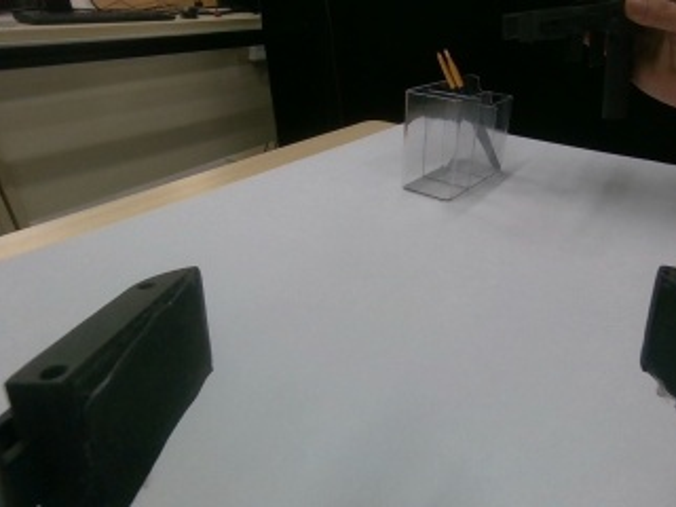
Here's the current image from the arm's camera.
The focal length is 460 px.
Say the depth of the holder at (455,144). 0.426 m
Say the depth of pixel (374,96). 1.411 m
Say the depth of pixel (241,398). 0.246 m
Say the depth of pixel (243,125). 1.891 m
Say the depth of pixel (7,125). 1.308 m
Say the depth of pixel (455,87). 0.485 m
